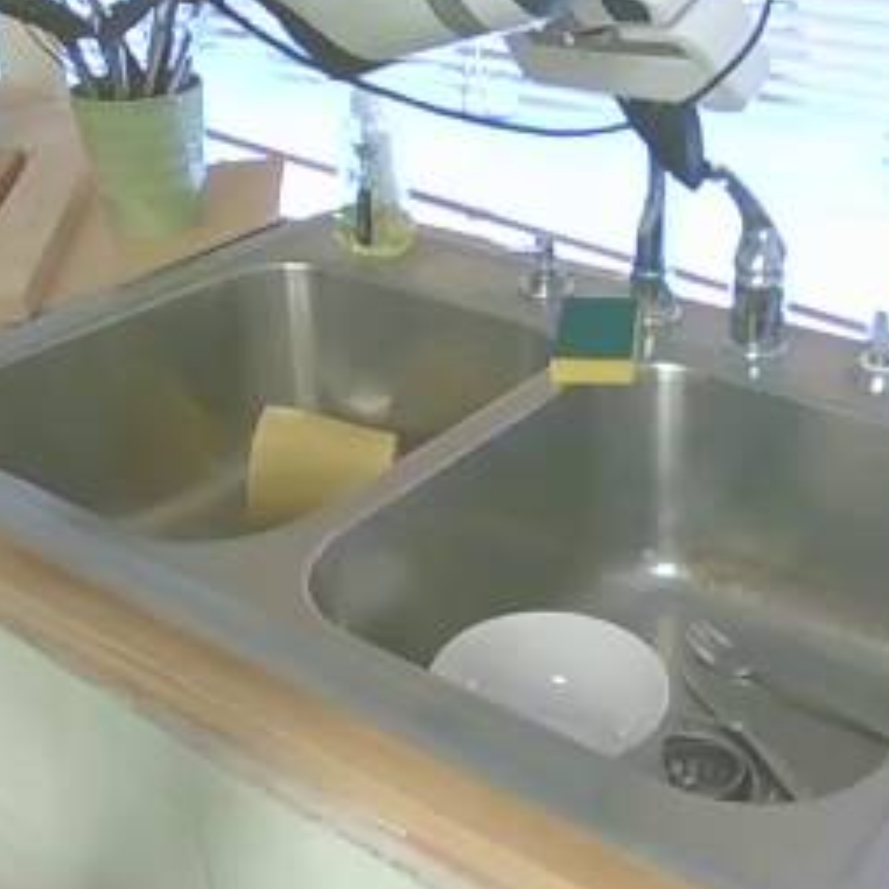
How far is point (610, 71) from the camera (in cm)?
88.9
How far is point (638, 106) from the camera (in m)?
0.917
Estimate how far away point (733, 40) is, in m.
0.810
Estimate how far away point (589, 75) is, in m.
0.908
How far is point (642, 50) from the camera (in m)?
0.852
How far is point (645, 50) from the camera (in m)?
0.850
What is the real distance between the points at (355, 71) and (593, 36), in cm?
15.5
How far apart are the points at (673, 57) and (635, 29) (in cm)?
3.4
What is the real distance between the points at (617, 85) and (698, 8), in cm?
11.1
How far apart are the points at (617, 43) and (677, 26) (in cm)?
7.5
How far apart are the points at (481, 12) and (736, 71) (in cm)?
17.5
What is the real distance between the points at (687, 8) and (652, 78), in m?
0.073
